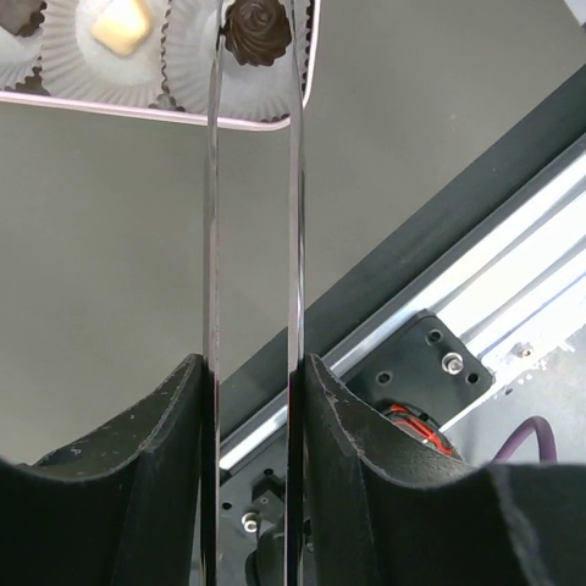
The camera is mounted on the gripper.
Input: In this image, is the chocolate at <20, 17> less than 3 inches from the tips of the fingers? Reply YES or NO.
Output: NO
